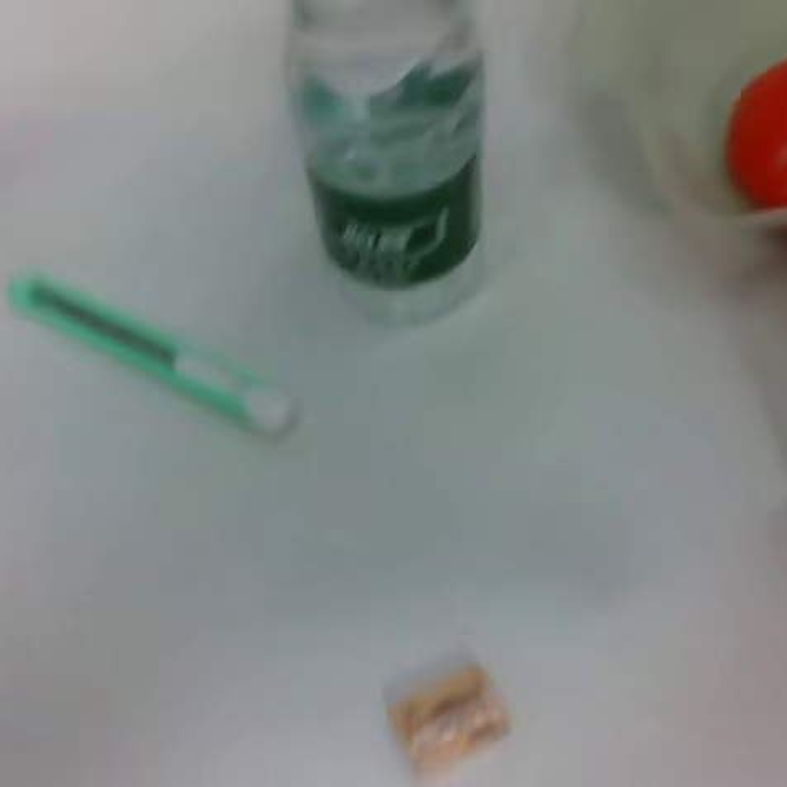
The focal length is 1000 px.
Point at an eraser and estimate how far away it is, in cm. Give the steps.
Position in the image: (448, 716)
Opposite edges: (403, 743), (495, 694)
Span in pixels = sqrt((495 - 403)^2 + (743 - 694)^2) = 104 px
Real span ≈ 3.2 cm
Depth = focal length * real span / span in pixels = 1000 * 3.2 / 104 = 30.8 cm
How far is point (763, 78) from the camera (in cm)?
36.5
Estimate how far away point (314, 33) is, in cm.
27.2
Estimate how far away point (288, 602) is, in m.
0.333
